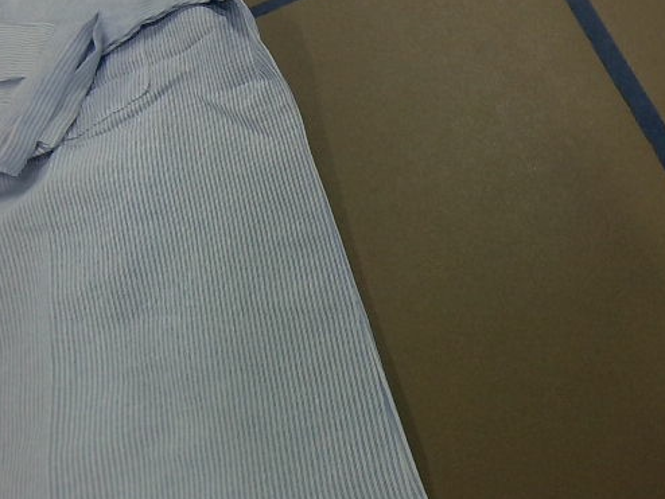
So how far is the surface at (30, 24) from the surface at (242, 296)? I need it in millimetres.
272 mm
How much more remote from the camera is the surface at (23, 285) than the surface at (416, 449)? I need it in millimetres.
89 mm
Given 570 mm, is the surface at (193, 423) nearer the camera than that? Yes or no?
yes
Compute the depth of the surface at (242, 296) in camera coordinates. I need it in millimetres.
295 mm
What depth does the camera see the surface at (214, 379) at? I need it in millimetres.
281 mm
Tell me the distance from the viewpoint to the surface at (30, 24). I need it in millimetres.
430 mm
